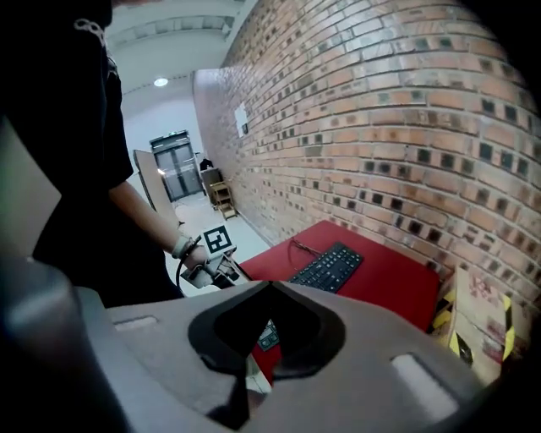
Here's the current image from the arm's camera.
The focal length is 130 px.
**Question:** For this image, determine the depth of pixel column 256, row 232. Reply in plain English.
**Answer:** Roughly 81.3 inches.

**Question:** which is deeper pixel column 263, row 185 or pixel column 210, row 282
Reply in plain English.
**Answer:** It would be pixel column 263, row 185.

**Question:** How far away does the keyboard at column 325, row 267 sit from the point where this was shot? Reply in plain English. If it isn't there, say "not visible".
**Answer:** Approximately 15.6 inches.

